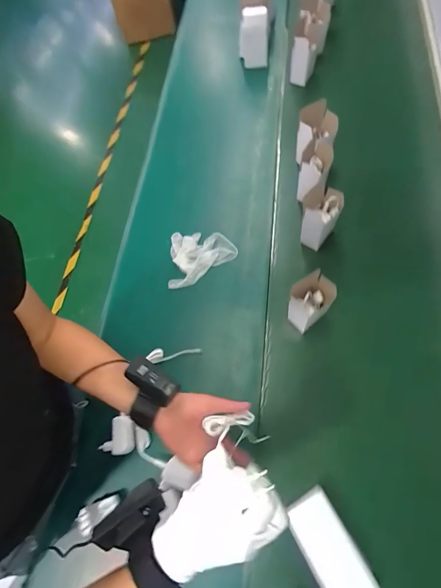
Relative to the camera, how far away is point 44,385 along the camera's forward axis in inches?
17.44

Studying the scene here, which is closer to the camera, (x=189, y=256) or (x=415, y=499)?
(x=415, y=499)

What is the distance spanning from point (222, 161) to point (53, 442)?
82.3 cm

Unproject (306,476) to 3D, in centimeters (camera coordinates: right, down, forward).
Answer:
(14.0, 29.7, 51.0)

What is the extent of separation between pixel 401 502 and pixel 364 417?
0.400 ft

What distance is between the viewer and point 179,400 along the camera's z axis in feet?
1.357

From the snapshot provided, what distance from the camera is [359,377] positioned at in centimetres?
55.5

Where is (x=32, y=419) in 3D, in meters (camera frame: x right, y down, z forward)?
(-0.254, 0.169, 0.424)

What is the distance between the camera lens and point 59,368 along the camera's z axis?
0.416 metres

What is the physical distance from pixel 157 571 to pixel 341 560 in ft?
0.969

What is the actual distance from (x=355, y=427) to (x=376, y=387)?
0.252ft

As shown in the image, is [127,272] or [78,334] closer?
[78,334]

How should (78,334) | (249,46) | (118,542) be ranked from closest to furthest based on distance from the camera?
(118,542), (78,334), (249,46)

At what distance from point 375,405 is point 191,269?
1.419ft

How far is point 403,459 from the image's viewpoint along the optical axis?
1.601ft

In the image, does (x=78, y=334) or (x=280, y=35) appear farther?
(x=280, y=35)

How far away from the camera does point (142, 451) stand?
551 millimetres

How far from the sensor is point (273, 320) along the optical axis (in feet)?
2.235

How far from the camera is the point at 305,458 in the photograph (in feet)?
1.716

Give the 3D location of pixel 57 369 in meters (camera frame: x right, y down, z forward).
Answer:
(-0.216, 0.100, 0.416)

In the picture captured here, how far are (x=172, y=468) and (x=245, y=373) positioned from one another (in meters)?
0.200

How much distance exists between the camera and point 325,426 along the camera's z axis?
0.539 m

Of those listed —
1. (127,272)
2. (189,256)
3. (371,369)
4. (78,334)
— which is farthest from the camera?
(127,272)
